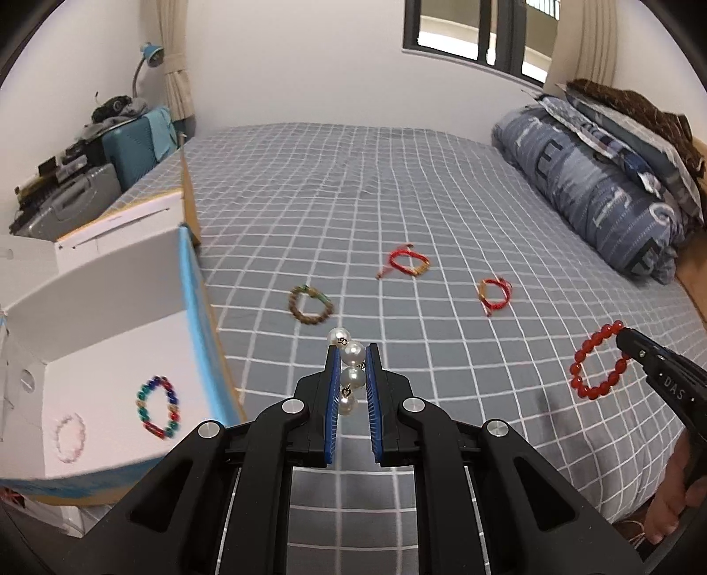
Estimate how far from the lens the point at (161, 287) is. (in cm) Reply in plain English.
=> The point at (161, 287) has a depth from the camera of 27.4 cm.
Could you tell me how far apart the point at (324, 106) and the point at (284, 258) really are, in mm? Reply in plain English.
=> The point at (284, 258) lies at a distance from the point at (324, 106) of about 924 mm.
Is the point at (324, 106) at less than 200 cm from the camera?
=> Yep
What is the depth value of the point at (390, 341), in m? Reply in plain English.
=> The distance from the camera to the point at (390, 341) is 0.306 m.
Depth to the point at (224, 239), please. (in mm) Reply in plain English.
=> The camera is separated from the point at (224, 239) by 454 mm.
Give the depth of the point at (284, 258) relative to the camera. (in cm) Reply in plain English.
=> From the lens, the point at (284, 258) is about 41.7 cm away.
